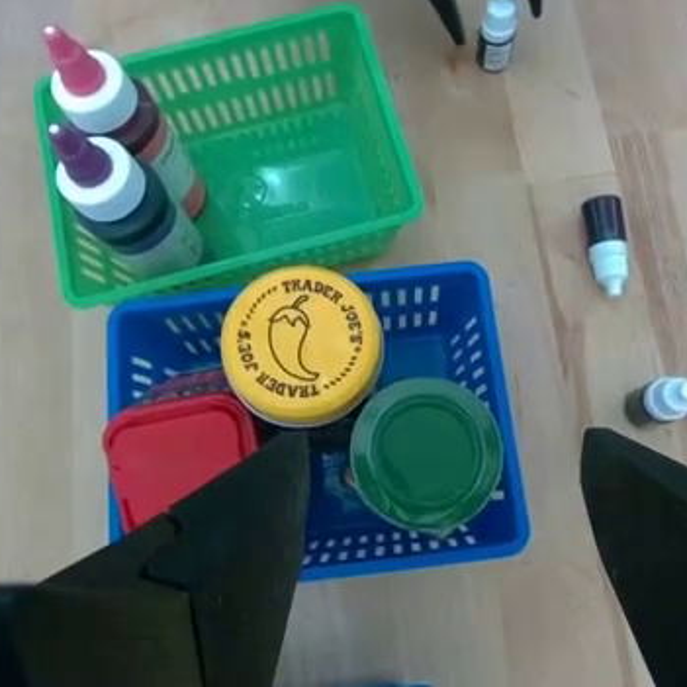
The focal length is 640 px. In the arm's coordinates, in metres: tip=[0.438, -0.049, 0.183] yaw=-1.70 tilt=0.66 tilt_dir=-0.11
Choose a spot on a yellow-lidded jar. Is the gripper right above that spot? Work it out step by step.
Yellow-lidded jar: at (306, 345)
Going straight down, the gripper lands at: (423, 488)
Error right in the image: about -0.035 m
Error up in the image: about 0.042 m
Image right, in the arm's axes = (cos(yaw), sin(yaw)) = (cos(-1.70), sin(-1.70)) = (-0.129, -0.992)
Image up, in the arm's axes = (-sin(yaw), cos(yaw)) = (0.992, -0.129)
Move = error right * image right + error up * image up = -0.035 * (-0.129, -0.992) + 0.042 * (0.992, -0.129) = (0.046, 0.029) m
New position = tip + move = (0.438, -0.049) + (0.046, 0.029) = (0.484, -0.020) m
Length of the move = sqrt(0.046^2 + 0.029^2) = 0.054 m
Lined up (within 0.02 m)? 0.054 >= 0.02, so no
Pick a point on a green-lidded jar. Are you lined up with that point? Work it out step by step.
Green-lidded jar: at (425, 453)
Going straight down, the gripper lands at: (423, 488)
Error right in the image: about 0.001 m
Error up in the image: about 0.010 m
Image right, in the arm's axes = (cos(yaw), sin(yaw)) = (cos(-1.70), sin(-1.70)) = (-0.129, -0.992)
Image up, in the arm's axes = (-sin(yaw), cos(yaw)) = (0.992, -0.129)
Move = error right * image right + error up * image up = 0.001 * (-0.129, -0.992) + 0.010 * (0.992, -0.129) = (0.010, -0.002) m
New position = tip + move = (0.438, -0.049) + (0.010, -0.002) = (0.448, -0.051) m
Length of the move = sqrt(0.010^2 + (-0.002)^2) = 0.010 m
Lined up (within 0.02 m)? 0.010 < 0.02, so yes
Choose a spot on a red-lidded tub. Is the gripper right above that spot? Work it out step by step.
Red-lidded tub: at (179, 462)
Going straight down, the gripper lands at: (423, 488)
Error right in the image: about -0.075 m
Error up in the image: about 0.009 m
Image right, in the arm's axes = (cos(yaw), sin(yaw)) = (cos(-1.70), sin(-1.70)) = (-0.129, -0.992)
Image up, in the arm's axes = (-sin(yaw), cos(yaw)) = (0.992, -0.129)
Move = error right * image right + error up * image up = -0.075 * (-0.129, -0.992) + 0.009 * (0.992, -0.129) = (0.019, 0.073) m
New position = tip + move = (0.438, -0.049) + (0.019, 0.073) = (0.457, 0.024) m
Length of the move = sqrt(0.019^2 + 0.073^2) = 0.075 m
Lined up (within 0.02 m)? 0.075 >= 0.02, so no
